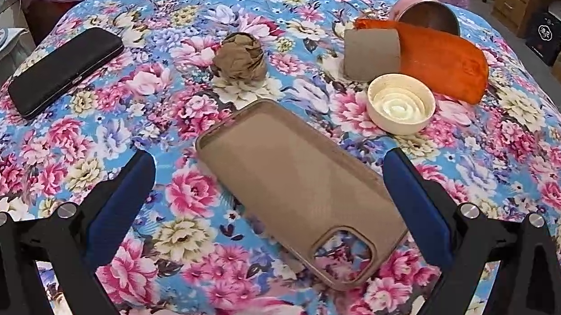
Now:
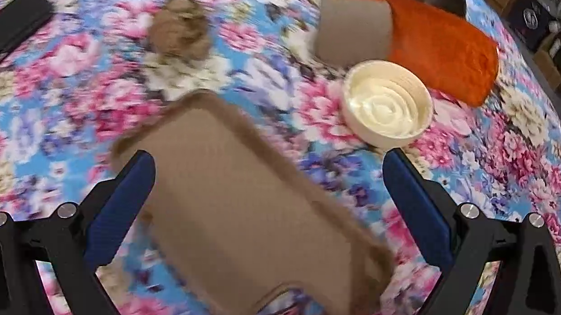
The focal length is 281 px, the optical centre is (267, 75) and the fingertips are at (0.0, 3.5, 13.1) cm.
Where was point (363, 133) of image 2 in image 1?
[384, 124]
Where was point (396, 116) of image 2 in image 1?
[408, 112]
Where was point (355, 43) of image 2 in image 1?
[373, 63]
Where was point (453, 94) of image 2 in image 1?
[454, 96]
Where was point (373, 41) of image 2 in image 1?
[387, 60]
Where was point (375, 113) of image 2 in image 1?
[393, 112]
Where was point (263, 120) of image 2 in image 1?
[310, 119]
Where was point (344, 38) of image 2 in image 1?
[365, 60]
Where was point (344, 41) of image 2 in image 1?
[365, 62]
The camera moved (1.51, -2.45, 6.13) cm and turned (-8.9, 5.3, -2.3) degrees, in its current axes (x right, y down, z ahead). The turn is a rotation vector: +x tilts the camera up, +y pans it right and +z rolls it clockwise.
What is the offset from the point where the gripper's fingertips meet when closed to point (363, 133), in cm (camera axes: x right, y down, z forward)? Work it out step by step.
In image 1: (384, 124)
Lens distortion: small
Without the rotation = (384, 124) rotated by (8.9, -5.3, 2.3) degrees = (352, 83)
Disparity in y = 83 - 133 = -50 px
Pixels from centre = 83 - 75 = 8 px
Depth = (focal length * move down - pixels from centre * move ahead) / disparity = (281 * (-2.45) - 8 * 6.13) / (-50) = (-688.45 - 49.04) / (-50) = -737.49 / (-50) = 14.7 cm
Right of the camera ≈ 5.4 cm
Down from the camera ≈ 3.2 cm
From the fingertips = (right, down, depth) - fingertips = (5.4, 3.2, 14.7) - (0.0, 3.5, 13.1) = (5.4, -0.3, 1.6) cm
Would the fingertips close on that exact spot? no
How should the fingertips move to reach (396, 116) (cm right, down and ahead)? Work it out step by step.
In image 1: (408, 112)
Lens distortion: significant, but it mostly cancels in the depth
Without the rotation = (408, 112) rotated by (8.9, -5.3, 2.3) degrees = (375, 72)
Disparity in y = 72 - 116 = -44 px
Pixels from centre = 72 - 75 = -3 px
Depth = (focal length * move down - pixels from centre * move ahead) / disparity = (281 * (-2.45) - (-3) * 6.13) / (-44) = (-688.45 - (-18.39)) / (-44) = -670.06 / (-44) = 15.2 cm
Right of the camera ≈ 7.6 cm
Down from the camera ≈ 2.4 cm
From the fingertips = (right, down, depth) - fingertips = (7.6, 2.4, 15.2) - (0.0, 3.5, 13.1) = (7.6, -1.1, 2.1) cm
Would the fingertips close on that exact spot? no
